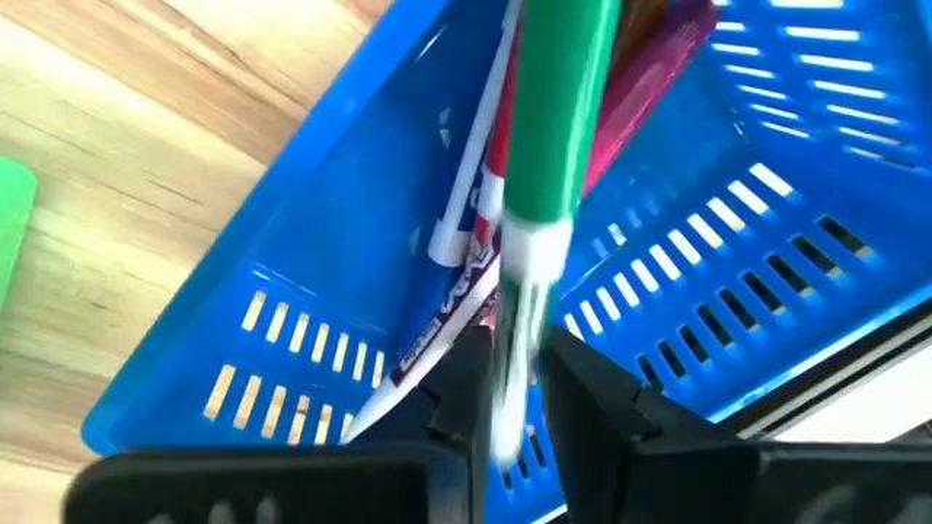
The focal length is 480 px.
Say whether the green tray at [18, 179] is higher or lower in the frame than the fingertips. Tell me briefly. The green tray at [18, 179] is higher in the frame.
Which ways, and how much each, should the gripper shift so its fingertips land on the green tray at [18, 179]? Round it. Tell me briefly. You'd move 12 cm to the left, 4 cm up and 1 cm forward.
